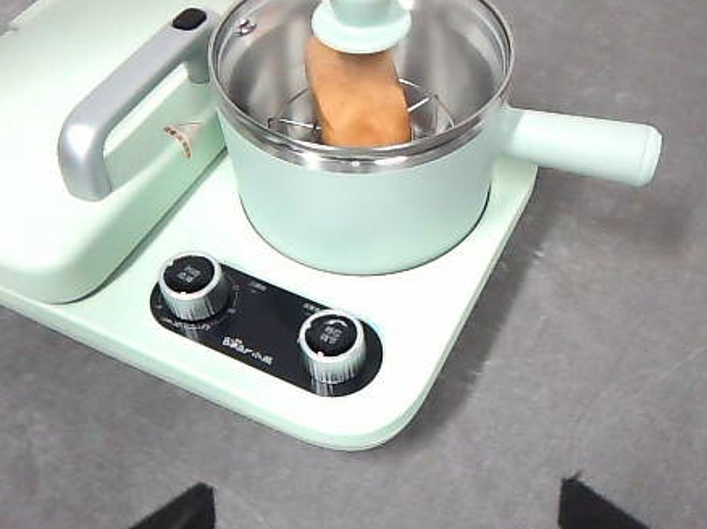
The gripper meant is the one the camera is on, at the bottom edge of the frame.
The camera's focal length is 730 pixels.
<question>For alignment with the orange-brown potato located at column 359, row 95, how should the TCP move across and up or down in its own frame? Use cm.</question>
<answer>Move the gripper 1.4 cm to the left and 5.0 cm up.</answer>
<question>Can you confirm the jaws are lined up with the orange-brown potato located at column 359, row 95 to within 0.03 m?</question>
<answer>no</answer>
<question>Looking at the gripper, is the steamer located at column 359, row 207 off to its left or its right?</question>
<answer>The steamer located at column 359, row 207? left.</answer>
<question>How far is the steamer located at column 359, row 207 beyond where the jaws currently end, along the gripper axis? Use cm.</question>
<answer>About 25.3 cm along the axis.</answer>
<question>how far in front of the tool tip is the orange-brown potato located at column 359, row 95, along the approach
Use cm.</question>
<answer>Approximately 28.9 cm.</answer>
